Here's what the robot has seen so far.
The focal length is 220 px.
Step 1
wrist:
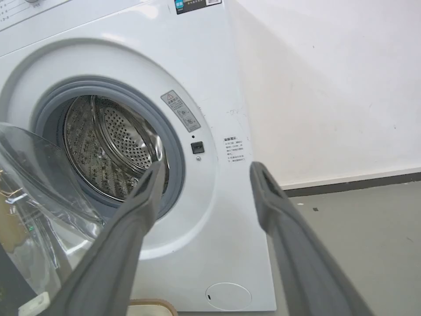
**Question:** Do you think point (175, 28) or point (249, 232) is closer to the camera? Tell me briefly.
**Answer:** Point (175, 28), I think.

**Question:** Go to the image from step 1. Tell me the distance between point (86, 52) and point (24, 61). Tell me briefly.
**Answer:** approx 12.7 cm

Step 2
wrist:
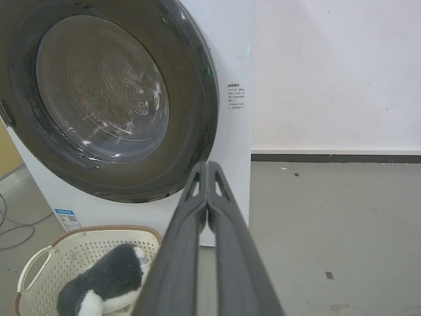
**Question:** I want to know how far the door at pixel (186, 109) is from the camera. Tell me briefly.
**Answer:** Roughly 38.6 cm.

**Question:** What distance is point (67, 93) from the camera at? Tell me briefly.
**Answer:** About 48.8 cm from the camera.

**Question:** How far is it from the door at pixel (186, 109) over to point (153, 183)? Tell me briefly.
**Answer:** Roughly 19.1 cm.

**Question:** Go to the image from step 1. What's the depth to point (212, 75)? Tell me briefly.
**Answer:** About 33.4 cm from the camera.

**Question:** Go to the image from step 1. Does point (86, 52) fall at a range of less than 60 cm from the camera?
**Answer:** yep

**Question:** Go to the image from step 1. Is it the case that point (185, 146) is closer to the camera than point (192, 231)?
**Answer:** yep

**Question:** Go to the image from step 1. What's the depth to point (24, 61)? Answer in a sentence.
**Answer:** It's about 36.6 cm away.

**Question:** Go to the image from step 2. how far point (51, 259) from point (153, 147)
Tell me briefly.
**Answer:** Around 38.7 cm, point to point.

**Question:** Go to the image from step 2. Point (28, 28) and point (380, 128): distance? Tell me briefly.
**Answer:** Around 118.4 cm, point to point.

